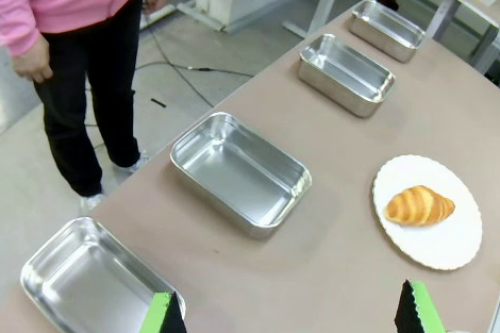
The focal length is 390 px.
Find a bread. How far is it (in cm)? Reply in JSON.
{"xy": [419, 205], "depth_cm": 57.3}
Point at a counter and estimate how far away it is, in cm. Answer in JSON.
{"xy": [282, 286], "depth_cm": 51.1}
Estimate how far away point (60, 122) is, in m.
1.030
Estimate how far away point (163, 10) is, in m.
2.151
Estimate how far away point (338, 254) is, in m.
0.554
